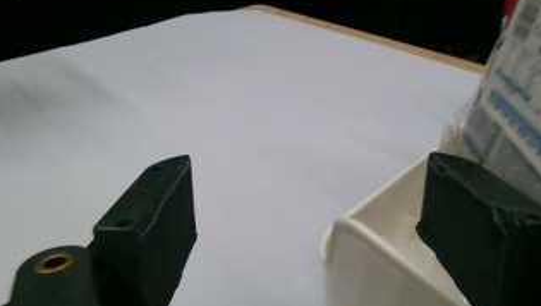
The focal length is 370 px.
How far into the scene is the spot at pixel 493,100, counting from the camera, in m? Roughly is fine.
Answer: 0.17 m
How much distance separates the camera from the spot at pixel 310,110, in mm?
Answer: 382 mm
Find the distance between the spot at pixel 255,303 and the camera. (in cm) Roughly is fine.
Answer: 21 cm
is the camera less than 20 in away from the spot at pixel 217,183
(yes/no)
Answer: yes
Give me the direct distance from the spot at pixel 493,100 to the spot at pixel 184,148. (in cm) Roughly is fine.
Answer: 25 cm
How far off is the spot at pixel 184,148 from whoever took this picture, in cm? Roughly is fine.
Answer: 34 cm
